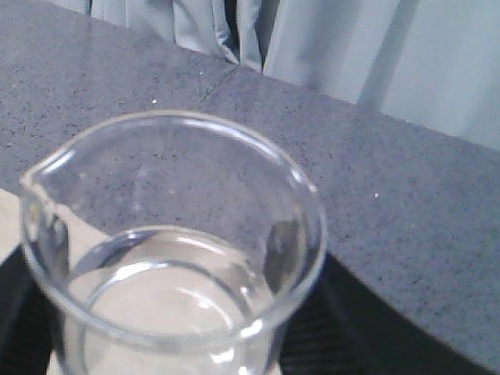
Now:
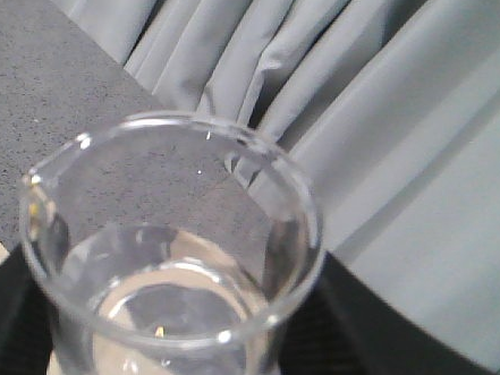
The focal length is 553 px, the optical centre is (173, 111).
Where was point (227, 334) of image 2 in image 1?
moved
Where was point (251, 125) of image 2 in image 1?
[228, 6]
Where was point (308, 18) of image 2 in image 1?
out of view
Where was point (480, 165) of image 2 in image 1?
out of view
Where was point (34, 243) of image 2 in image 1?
on the gripper
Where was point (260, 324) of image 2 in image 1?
moved
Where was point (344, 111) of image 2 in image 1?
out of view
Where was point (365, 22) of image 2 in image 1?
out of view
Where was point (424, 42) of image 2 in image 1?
out of view
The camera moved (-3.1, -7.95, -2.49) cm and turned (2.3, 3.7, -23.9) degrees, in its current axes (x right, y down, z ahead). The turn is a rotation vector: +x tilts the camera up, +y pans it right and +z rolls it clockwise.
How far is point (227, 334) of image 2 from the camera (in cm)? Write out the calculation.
Same point in image 1: it moved, so can't triangulate
Estimated depth: about 7.7 cm
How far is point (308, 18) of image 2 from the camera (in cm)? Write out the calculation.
Same point in image 1: out of view, so can't triangulate
Estimated depth: about 56.3 cm
